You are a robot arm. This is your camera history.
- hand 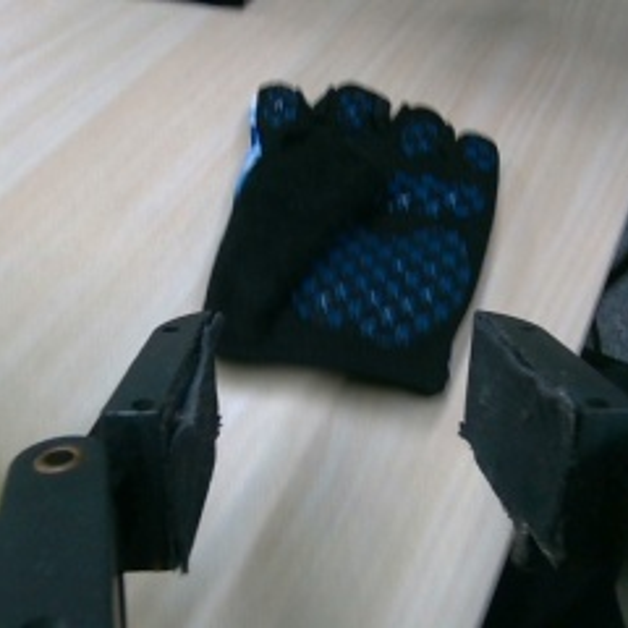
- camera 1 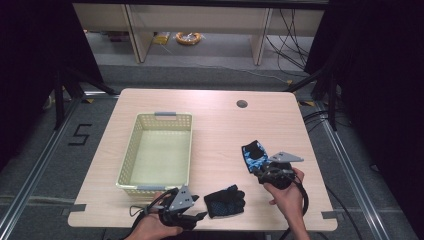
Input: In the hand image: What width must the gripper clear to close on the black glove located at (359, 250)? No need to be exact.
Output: It measures about 8 centimeters.
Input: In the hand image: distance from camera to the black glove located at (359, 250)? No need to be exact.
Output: The depth is 18 centimeters.
